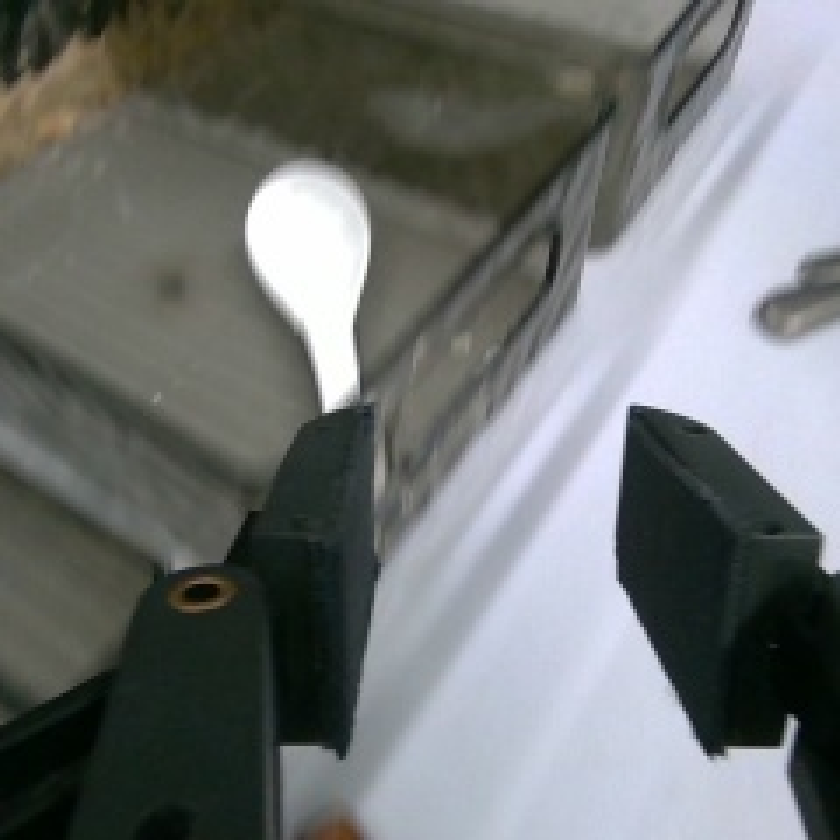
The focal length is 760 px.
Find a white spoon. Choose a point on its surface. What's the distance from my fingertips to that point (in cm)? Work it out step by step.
Where the fingertips would meet: at (499, 470), depth ~ 11.4 cm
White spoon: at (306, 225), depth ~ 26.7 cm
Forward = object depth - fingertip depth = 26.7 - 11.4 = 15.3 cm
Right of the fingertips ~ -5.5 cm
Down from the fingertips ~ -7.6 cm
Total distance = sqrt(forward**2 + right**2 + down**2) = sqrt(15.3**2 + (-5.5)**2 + (-7.6)**2) = 17.9 cm
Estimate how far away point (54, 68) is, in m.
0.329
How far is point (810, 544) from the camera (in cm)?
7.0
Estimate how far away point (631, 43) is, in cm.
23.0
